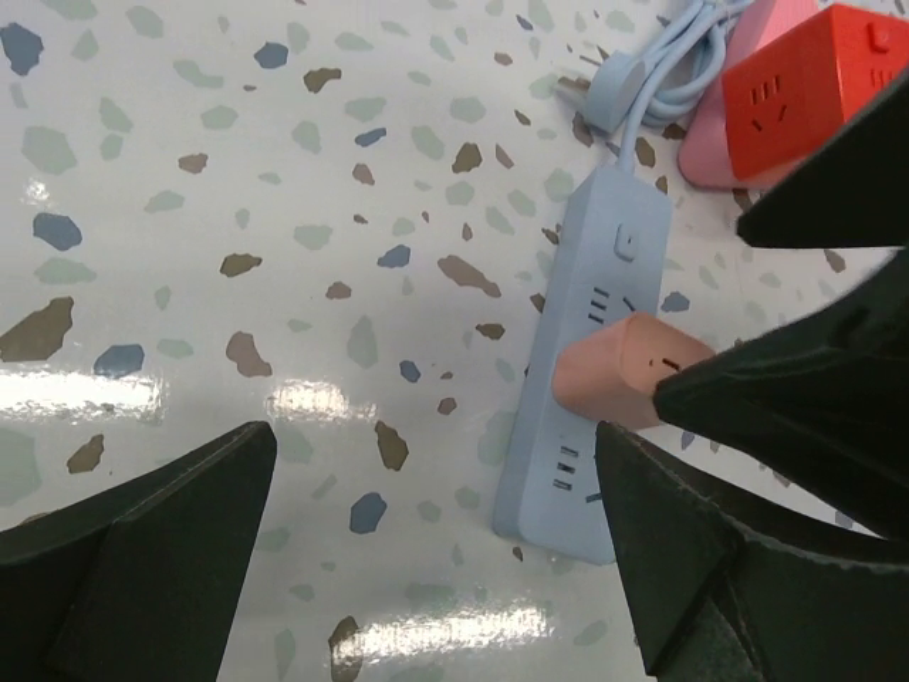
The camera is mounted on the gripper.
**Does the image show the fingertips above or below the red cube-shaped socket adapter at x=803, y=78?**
The fingertips appear below the red cube-shaped socket adapter at x=803, y=78 in the image.

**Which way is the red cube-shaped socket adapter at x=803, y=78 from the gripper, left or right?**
Right!

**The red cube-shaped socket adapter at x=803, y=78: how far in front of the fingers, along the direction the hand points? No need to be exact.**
It's 7 inches.

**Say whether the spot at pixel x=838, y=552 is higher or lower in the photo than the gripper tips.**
The spot at pixel x=838, y=552 is lower in the photo.

